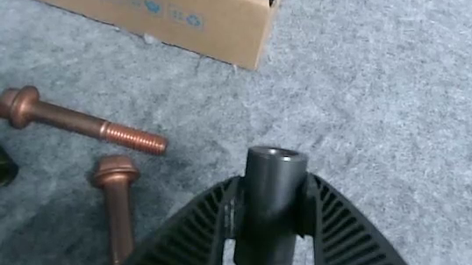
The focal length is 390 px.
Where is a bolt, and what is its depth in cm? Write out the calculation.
Pixel: (116, 172)
Edge pixels: (110, 249), (117, 155)
Apparent size = √((117 - 110)² + (249 - 155)²) = 94 px
Actual size ≈ 3.9 cm
Distance = focal length × actual size / apparent size = 390 × 3.9 / 94 = 16.2 cm
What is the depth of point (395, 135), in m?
0.229
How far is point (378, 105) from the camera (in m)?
0.239
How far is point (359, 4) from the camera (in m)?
0.290
